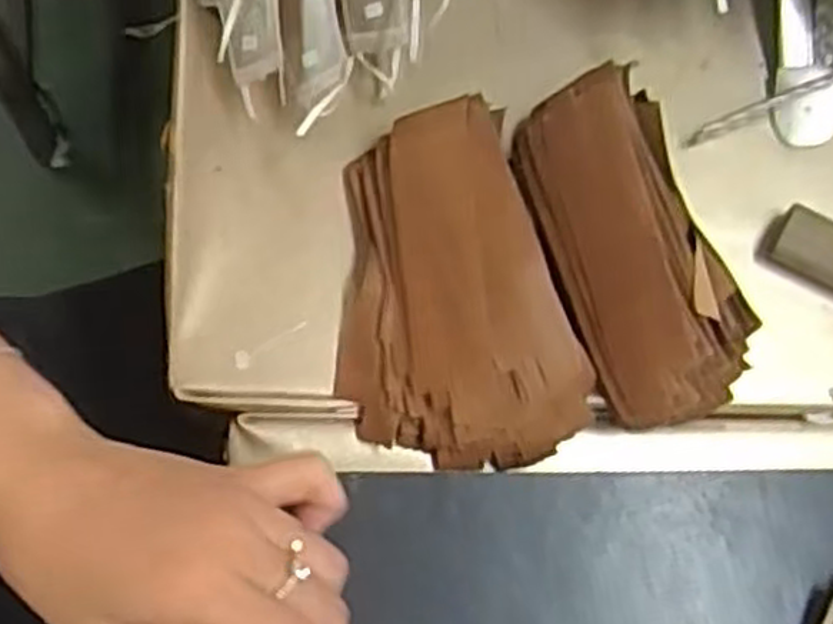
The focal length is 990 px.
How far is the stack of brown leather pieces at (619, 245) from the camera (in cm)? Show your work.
Edges: (554, 92), (706, 418)
Real span ≈ 14.3 cm
Span in pixels = √((706 - 554)² + (418 - 92)²) = 360 px
Distance from the camera = focal length × real span / span in pixels = 990 × 14.3 / 360 = 39.3 cm
